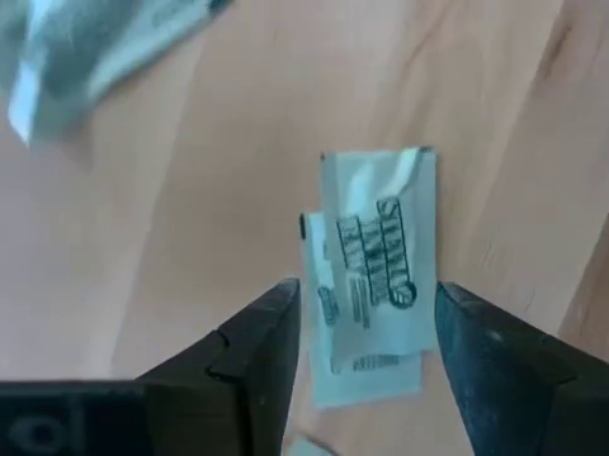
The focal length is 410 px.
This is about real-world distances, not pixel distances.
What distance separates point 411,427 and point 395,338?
0.033 metres

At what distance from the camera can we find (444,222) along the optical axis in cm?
12.3

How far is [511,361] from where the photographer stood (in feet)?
0.224

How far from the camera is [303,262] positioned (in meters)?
0.120

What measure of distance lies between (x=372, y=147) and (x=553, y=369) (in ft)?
0.245

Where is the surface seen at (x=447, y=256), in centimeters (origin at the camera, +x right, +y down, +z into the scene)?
(4.4, 0.9, 12.4)

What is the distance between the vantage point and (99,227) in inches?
4.45

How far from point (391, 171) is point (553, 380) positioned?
0.072 meters

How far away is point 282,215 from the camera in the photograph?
0.385ft

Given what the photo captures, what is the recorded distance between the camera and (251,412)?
0.065 m

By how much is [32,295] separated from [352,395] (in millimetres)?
95

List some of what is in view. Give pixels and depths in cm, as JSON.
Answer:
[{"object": "sachet", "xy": [371, 274], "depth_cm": 12.1}]

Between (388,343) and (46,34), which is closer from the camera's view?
(46,34)

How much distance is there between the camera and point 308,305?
122 mm

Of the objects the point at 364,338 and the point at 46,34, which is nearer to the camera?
the point at 46,34

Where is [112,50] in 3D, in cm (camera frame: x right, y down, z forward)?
(-4.7, -4.4, 10.5)

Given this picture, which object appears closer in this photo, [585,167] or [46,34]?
[46,34]

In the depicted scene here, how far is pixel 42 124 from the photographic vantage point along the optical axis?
0.348 ft
